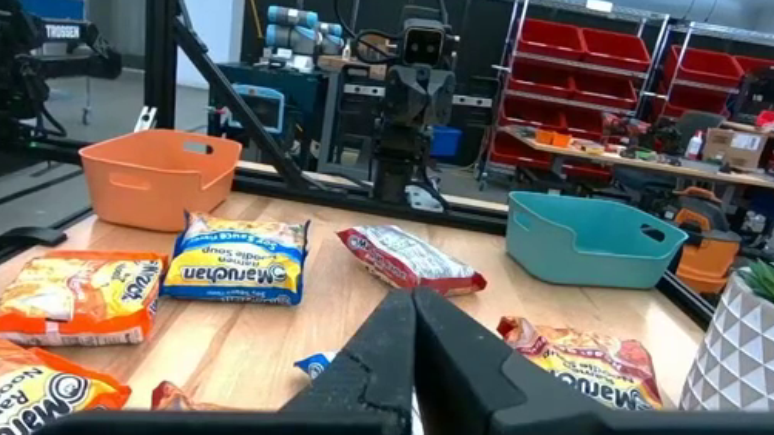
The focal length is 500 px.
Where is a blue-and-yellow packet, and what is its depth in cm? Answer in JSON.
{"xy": [238, 264], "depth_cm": 45.1}
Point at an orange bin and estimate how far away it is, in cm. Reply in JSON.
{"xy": [159, 171], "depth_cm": 53.9}
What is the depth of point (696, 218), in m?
2.67
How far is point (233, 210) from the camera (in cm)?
68.2
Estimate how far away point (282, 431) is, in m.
0.03
